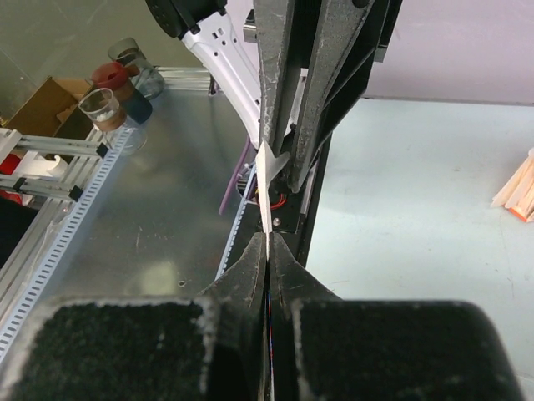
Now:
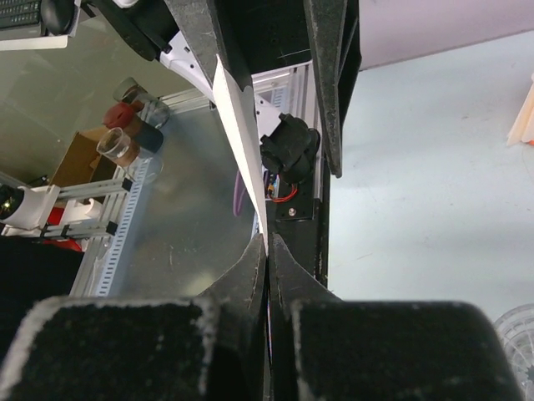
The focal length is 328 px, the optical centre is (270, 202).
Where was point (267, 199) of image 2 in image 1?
[254, 202]
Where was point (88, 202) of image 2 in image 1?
[51, 158]
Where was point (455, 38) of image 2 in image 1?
[459, 93]
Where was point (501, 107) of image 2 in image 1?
[489, 169]
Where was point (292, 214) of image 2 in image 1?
[276, 224]
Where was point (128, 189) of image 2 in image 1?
[102, 155]
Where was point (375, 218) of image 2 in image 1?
[357, 247]
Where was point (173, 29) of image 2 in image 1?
[208, 11]
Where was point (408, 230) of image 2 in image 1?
[385, 266]
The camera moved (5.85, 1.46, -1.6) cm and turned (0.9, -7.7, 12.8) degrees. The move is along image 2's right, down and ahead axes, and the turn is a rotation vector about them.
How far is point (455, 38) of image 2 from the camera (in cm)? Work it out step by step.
In image 1: (459, 93)
Lens distortion: small
With the camera's turn undone = (459, 93) rotated by (-0.9, 7.7, -12.8) degrees = (489, 42)
Disparity in x = 489 - 455 = 34 px
Pixels from centre = 489 - 270 = 219 px
Depth = (focal length * move right - pixels from centre * move ahead) / disparity = (328 * 5.85 - 219 * (-1.6)) / 34 = (1918.8 - (-350.4)) / 34 = 2269.2 / 34 = 66.7 cm
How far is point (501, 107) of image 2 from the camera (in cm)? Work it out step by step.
In image 1: (489, 169)
Lens distortion: small
With the camera's turn undone = (489, 169) rotated by (-0.9, 7.7, -12.8) degrees = (544, 113)
Disparity in x = 544 - 501 = 43 px
Pixels from centre = 544 - 270 = 274 px
Depth = (focal length * move right - pixels from centre * move ahead) / disparity = (328 * 5.85 - 274 * (-1.6)) / 43 = (1918.8 - (-438.4)) / 43 = 2357.2 / 43 = 54.8 cm
